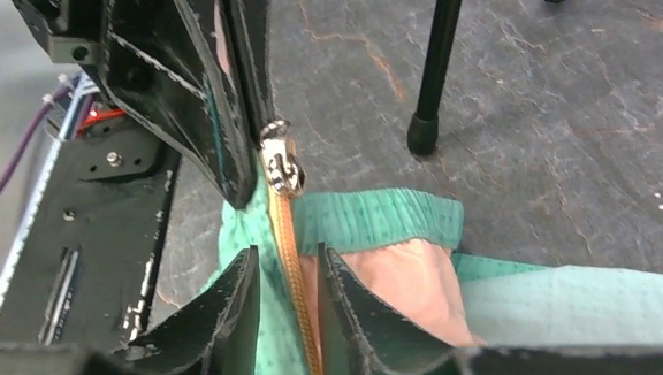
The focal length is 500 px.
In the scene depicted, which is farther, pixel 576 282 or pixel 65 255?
pixel 65 255

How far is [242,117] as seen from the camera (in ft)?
0.503

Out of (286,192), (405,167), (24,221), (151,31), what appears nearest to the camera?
(286,192)

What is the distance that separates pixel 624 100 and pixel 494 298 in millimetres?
153

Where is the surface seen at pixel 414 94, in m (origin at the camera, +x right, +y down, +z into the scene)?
(0.056, -0.063, 0.349)

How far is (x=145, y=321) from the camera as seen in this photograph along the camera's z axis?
0.982 feet

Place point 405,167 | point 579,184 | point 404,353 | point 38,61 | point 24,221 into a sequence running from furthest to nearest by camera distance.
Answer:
point 38,61 > point 24,221 > point 405,167 > point 579,184 > point 404,353

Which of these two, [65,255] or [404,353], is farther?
[65,255]

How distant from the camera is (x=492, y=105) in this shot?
0.329 meters

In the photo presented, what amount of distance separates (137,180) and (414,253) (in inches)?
10.37

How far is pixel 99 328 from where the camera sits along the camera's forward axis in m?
0.302

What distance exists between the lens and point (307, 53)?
401mm

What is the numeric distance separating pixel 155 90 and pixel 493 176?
0.199 m

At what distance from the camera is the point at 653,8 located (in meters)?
0.341

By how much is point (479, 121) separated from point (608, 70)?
8.4 cm

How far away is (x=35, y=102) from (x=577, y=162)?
0.460 m

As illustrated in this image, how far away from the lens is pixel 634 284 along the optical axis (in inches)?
9.23

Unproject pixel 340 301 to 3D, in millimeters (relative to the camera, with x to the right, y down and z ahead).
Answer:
(2, 24, 103)

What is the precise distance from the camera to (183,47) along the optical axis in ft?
0.552

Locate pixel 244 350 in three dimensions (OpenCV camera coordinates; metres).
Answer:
(-0.021, 0.038, 0.115)

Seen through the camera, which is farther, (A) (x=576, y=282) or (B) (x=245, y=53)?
(A) (x=576, y=282)

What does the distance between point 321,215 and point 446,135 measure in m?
0.181

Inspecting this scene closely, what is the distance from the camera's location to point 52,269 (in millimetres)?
334
